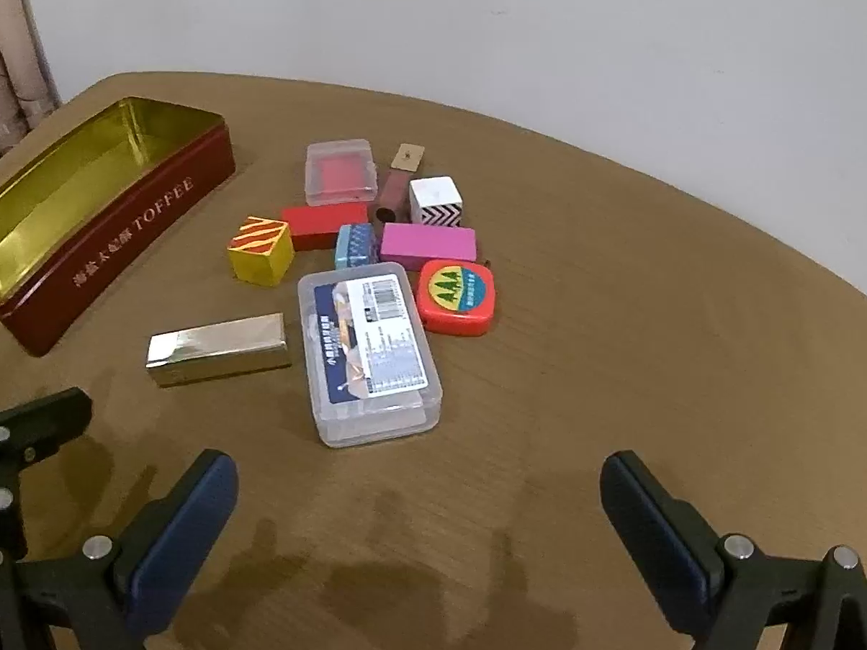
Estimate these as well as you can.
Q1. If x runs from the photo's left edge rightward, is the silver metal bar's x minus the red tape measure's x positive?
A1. no

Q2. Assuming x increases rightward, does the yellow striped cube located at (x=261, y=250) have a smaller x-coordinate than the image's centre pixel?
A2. yes

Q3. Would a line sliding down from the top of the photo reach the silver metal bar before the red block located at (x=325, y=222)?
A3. no

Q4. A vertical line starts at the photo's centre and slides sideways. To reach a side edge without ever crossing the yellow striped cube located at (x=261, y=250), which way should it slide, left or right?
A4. right

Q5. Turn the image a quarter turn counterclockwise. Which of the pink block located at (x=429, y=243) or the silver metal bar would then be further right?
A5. the silver metal bar

